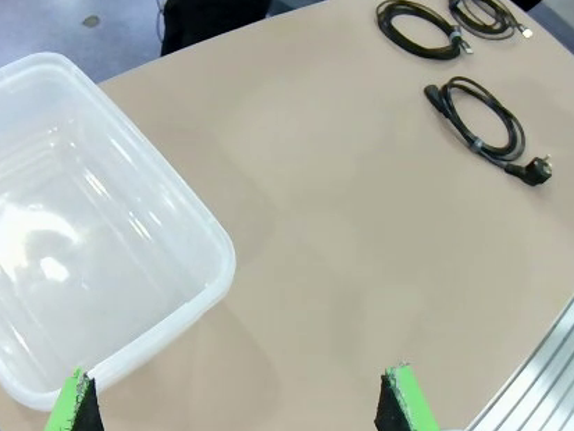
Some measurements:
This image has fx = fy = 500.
Q1. Estimate depth: the spot at (296, 373). Report lengths in cm. Leave out the unit.
A1. 47.3

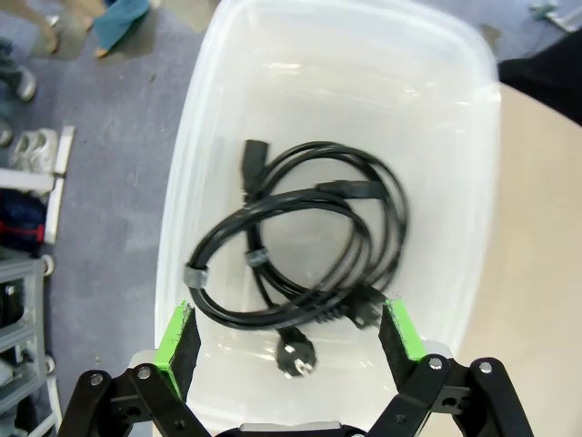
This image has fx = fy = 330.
Q2. Estimate depth: the spot at (415, 345). Report lengths in cm. Leave out the unit.
A2. 11.0

